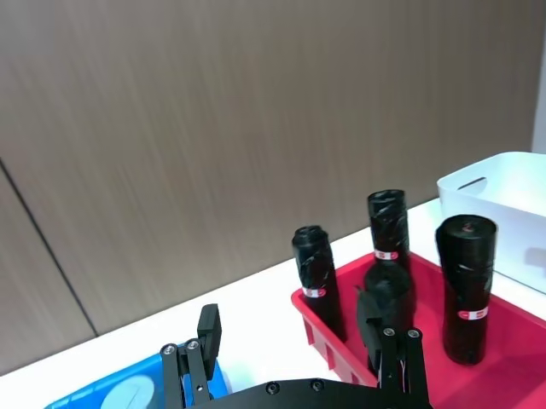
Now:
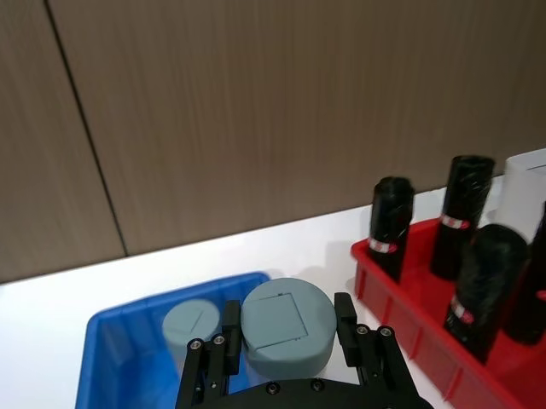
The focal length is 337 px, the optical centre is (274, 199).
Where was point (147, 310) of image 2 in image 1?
[95, 394]
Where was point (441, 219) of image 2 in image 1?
[374, 253]
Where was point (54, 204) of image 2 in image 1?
[17, 301]
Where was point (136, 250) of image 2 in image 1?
[106, 328]
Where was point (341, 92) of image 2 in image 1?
[272, 148]
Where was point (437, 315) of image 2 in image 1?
hidden
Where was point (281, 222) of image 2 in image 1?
[243, 276]
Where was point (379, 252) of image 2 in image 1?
[312, 298]
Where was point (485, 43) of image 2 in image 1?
[398, 79]
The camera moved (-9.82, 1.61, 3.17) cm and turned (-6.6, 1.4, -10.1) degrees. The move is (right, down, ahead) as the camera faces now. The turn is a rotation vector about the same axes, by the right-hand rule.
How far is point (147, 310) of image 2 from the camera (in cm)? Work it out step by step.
Same point in image 1: (95, 394)
Lens distortion: small
With the camera's turn undone = (95, 394) rotated by (6.6, -1.4, 10.1) degrees = (67, 315)
Shift in x = 67 - 147 = -80 px
Pixels from centre = 67 - 274 = -207 px
Depth = (focal length * move right - pixels from centre * move ahead) / shift = (337 * (-9.82) - (-207) * 3.17) / (-80) = (-3309.34 - (-656.19)) / (-80) = -2653.15 / (-80) = 33.2 cm
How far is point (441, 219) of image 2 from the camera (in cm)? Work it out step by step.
Same point in image 1: (374, 253)
Lens distortion: small
With the camera's turn undone = (374, 253) rotated by (6.6, -1.4, 10.1) degrees = (356, 229)
Shift in x = 356 - 441 = -85 px
Pixels from centre = 356 - 274 = 82 px
Depth = (focal length * move right - pixels from centre * move ahead) / shift = (337 * (-9.82) - 82 * 3.17) / (-85) = (-3309.34 - 259.94) / (-85) = -3569.28 / (-85) = 42.0 cm
